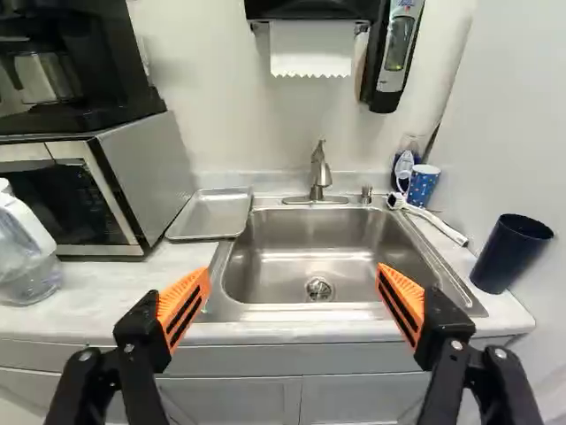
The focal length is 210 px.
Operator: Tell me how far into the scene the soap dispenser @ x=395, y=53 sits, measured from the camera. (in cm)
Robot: About 58.3 centimetres from the camera.
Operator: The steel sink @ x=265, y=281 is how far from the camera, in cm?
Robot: Roughly 77.3 centimetres.
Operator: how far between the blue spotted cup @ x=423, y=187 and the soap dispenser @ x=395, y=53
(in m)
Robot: I get 0.412 metres.
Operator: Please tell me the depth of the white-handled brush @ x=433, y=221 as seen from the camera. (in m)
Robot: 0.685 metres, roughly.
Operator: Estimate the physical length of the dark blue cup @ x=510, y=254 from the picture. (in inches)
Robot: Probably 7.1 inches.
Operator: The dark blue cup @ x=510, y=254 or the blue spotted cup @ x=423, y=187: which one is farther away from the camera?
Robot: I'd go with the blue spotted cup.
